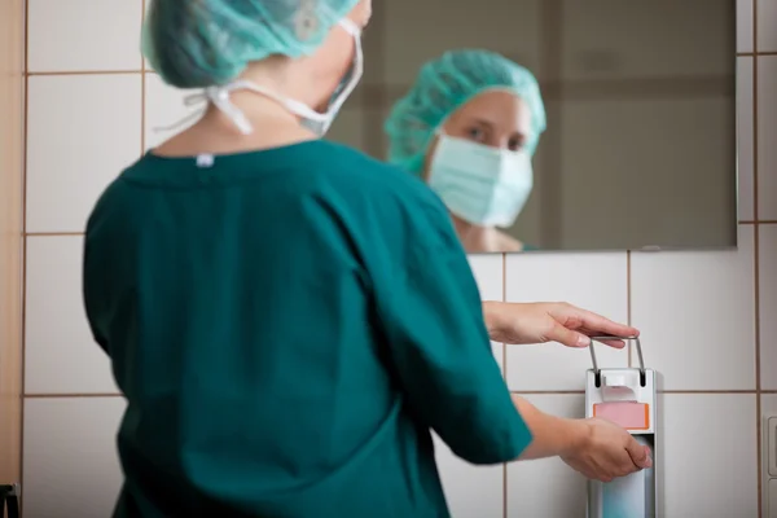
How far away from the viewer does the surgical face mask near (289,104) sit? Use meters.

1.35 meters

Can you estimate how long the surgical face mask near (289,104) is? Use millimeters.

185 millimeters

